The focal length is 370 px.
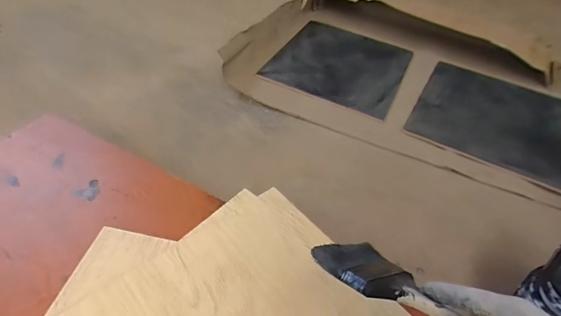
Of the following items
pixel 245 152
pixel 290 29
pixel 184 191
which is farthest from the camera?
pixel 290 29

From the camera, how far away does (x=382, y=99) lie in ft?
3.852

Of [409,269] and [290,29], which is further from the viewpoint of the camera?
[290,29]

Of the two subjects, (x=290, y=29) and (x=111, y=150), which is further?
(x=290, y=29)

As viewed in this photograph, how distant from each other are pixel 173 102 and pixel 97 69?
1.210 feet

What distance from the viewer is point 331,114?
1.111 m

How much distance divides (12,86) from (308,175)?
0.930 metres

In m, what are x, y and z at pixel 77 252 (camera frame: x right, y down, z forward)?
(-0.360, 0.167, 0.648)

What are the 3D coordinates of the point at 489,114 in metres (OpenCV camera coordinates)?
(0.637, -0.132, 1.118)

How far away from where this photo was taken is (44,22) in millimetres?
1425

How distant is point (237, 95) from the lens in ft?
3.810

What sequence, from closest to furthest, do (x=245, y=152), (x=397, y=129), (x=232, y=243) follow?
(x=232, y=243), (x=245, y=152), (x=397, y=129)

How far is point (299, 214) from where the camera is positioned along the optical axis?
698 millimetres

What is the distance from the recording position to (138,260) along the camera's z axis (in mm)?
622

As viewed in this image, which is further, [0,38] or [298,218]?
[0,38]

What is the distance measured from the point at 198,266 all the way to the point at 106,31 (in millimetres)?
1229

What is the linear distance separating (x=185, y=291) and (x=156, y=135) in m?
0.508

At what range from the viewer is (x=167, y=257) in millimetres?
626

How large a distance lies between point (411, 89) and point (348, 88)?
22.3cm

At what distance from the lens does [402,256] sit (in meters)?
0.831

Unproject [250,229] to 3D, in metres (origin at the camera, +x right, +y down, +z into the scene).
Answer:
(-0.055, 0.131, 0.667)

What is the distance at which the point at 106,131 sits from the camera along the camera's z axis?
970 millimetres

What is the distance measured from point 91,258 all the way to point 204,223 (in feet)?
0.648
